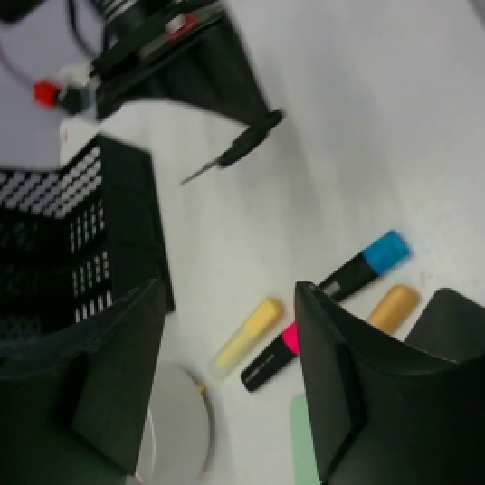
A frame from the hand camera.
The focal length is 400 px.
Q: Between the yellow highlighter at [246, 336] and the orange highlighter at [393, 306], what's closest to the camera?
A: orange highlighter
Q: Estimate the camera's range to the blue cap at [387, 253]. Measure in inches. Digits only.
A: 13.2
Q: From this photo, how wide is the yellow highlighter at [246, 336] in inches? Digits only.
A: 1.0
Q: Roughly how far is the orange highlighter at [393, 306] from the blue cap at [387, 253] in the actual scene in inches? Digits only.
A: 1.8
